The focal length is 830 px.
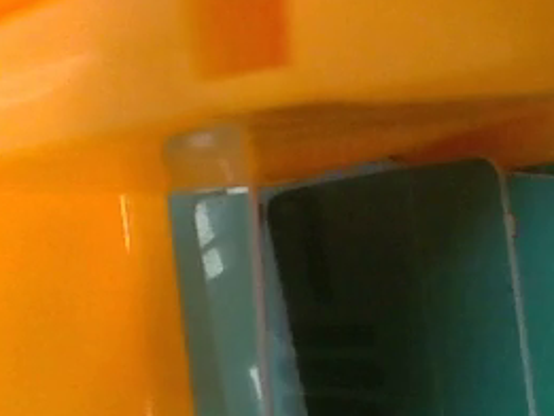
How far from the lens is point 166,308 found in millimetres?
164

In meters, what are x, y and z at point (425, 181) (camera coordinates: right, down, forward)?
(0.018, -0.003, 0.102)

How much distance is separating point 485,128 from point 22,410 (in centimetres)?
9.8

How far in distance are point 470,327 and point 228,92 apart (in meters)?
0.067

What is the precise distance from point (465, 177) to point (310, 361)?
0.118ft

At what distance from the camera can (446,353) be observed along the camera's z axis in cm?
10.4

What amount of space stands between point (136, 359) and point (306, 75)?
5.46 inches

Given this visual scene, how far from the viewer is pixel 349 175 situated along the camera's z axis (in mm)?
109

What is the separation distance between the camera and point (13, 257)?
0.150 m

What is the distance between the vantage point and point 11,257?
14.9 centimetres

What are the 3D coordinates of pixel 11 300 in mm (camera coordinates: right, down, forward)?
(-48, 17, 149)

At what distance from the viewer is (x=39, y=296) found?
15.3 centimetres

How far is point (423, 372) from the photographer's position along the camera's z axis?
0.350 feet

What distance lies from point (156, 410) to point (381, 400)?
2.87 inches

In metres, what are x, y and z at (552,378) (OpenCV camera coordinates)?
(0.032, 0.020, 0.096)

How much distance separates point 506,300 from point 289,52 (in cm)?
6.6

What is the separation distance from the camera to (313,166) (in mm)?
108

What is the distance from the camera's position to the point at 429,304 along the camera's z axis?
0.343ft
